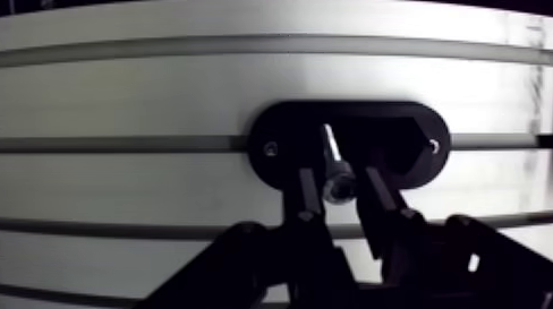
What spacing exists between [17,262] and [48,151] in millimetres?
80

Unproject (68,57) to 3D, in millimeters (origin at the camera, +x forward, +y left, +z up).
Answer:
(209, 111, 52)

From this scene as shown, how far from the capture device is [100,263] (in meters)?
0.236

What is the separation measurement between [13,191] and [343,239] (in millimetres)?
195

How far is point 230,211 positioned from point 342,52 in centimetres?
10.1

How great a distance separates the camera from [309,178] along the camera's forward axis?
0.168m

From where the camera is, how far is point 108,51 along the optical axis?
0.209 m

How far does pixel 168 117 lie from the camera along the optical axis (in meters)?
0.214

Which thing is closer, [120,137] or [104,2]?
[104,2]

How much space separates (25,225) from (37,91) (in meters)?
0.086

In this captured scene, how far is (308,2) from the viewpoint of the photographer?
7.95 inches

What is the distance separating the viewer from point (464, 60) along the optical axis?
0.212 metres

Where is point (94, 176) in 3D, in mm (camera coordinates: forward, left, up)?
(221, 98, -12)

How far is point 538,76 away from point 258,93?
0.529ft

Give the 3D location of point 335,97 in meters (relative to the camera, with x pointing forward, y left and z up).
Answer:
(0.215, -0.030, 0.028)

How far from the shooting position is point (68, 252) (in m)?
0.234

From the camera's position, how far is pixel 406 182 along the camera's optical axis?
21.5 cm

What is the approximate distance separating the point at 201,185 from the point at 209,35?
77mm

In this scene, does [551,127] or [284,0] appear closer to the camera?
[284,0]

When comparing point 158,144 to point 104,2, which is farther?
point 158,144

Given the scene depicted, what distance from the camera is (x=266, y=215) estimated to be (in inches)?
9.06
